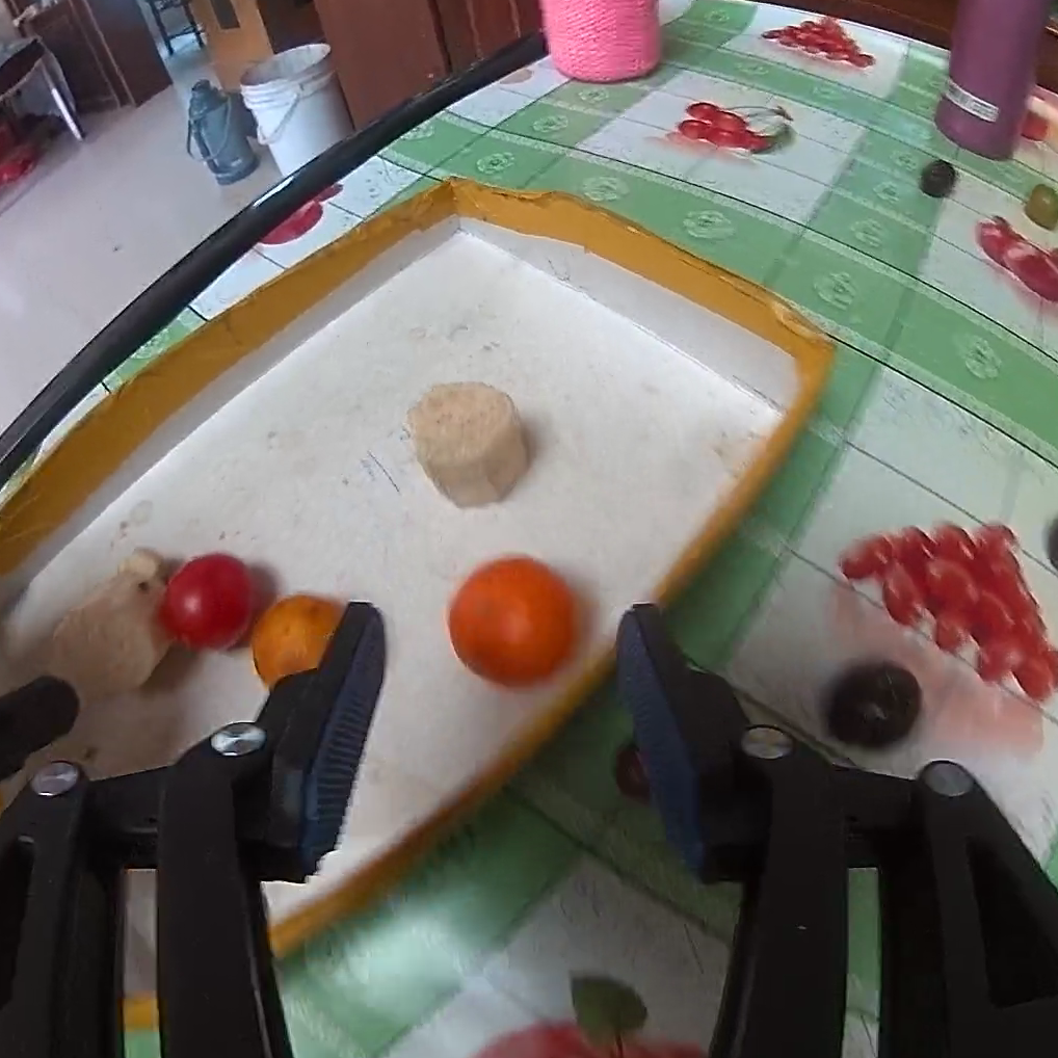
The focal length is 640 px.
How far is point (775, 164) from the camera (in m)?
0.29
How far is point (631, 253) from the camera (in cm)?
21.5
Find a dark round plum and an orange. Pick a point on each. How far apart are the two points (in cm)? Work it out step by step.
Dark round plum: at (872, 710), depth ≈ 13.5 cm
Orange: at (513, 606), depth ≈ 15.6 cm
Offset across the image ≈ 9.7 cm
Depth offset = 15.6 - 13.5 = 2.1 cm
Total distance = sqrt(offset across the image^2 + depth offset^2) = sqrt(9.7^2 + 2.1^2) = 9.9 cm
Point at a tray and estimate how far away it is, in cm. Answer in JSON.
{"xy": [664, 386], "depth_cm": 22.1}
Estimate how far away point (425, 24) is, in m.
1.20
